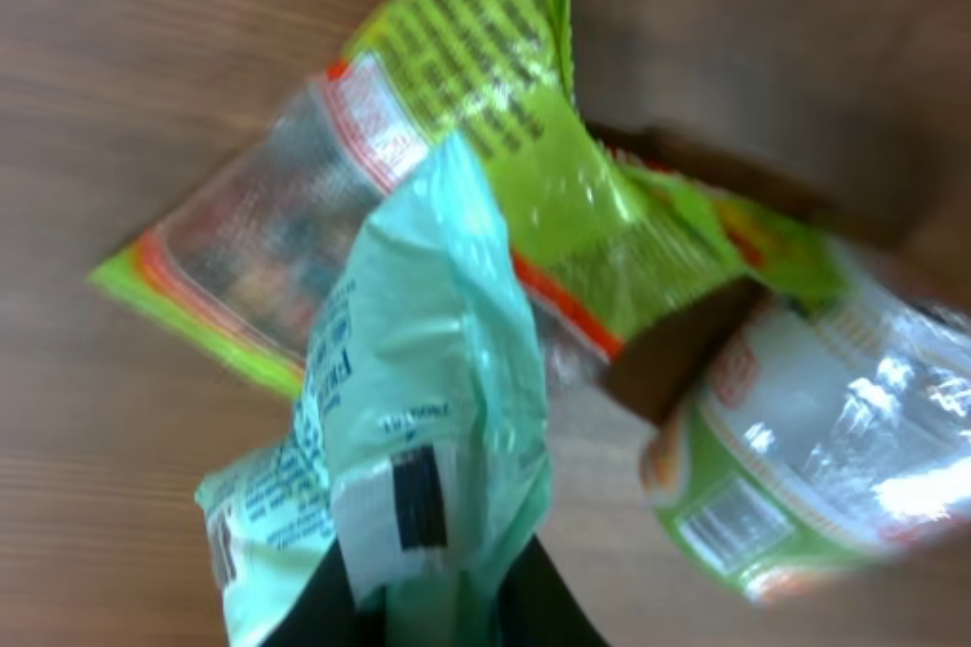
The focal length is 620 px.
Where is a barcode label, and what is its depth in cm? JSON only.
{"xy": [735, 525], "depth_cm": 19.6}
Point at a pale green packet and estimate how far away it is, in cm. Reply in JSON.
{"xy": [413, 462], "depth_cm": 6.8}
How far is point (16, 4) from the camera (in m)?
0.153
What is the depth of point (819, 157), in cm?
20.3
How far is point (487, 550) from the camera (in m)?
0.068
